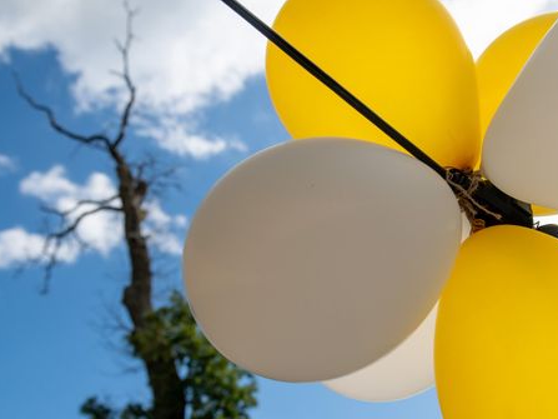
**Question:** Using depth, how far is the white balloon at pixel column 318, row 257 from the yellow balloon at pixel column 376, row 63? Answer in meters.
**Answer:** 0.272

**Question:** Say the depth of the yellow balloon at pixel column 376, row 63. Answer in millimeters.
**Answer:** 976

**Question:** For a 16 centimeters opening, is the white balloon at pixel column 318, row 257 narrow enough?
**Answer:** nope

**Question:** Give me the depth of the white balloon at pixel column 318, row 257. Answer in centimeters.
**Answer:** 79.3

